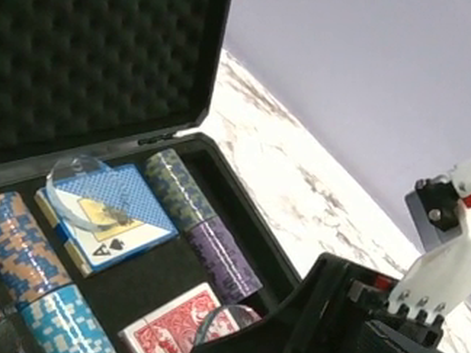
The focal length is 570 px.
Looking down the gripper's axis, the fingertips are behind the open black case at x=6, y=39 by 251 mm.
